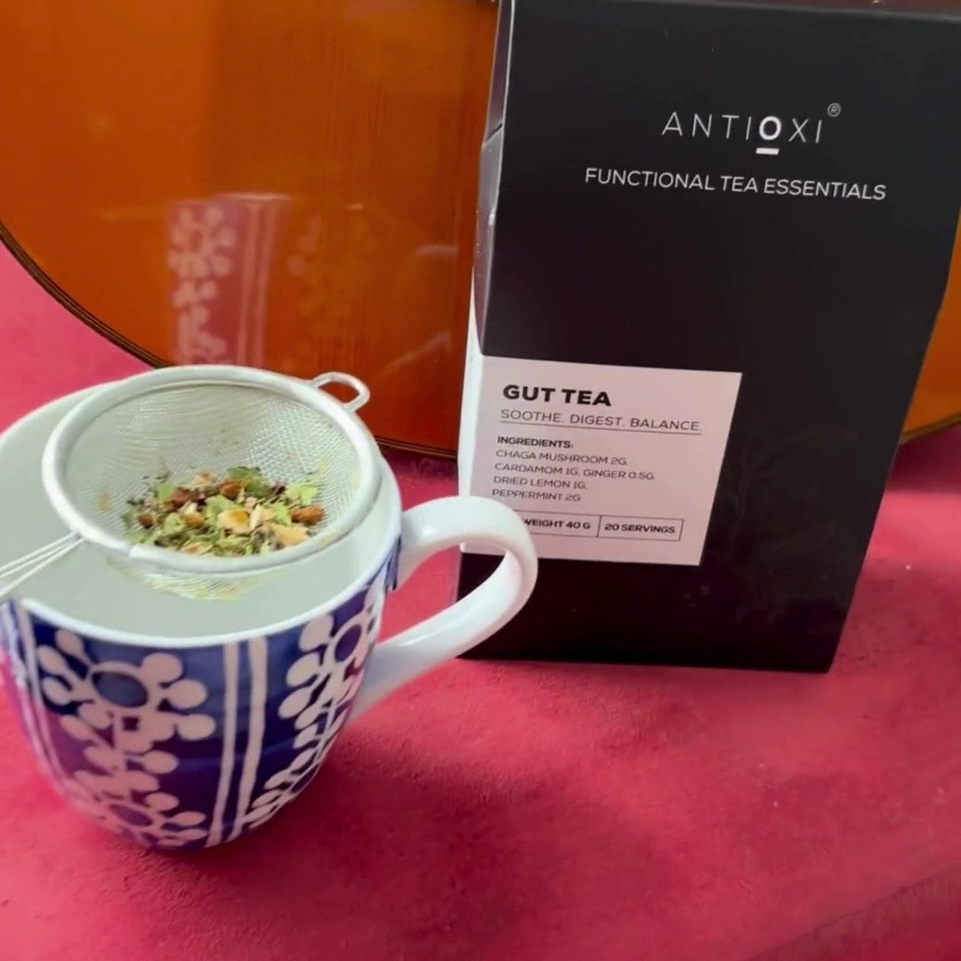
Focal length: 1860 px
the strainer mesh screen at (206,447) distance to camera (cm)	41
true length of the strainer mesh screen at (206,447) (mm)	61
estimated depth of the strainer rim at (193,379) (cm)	40
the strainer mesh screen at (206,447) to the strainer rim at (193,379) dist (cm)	2
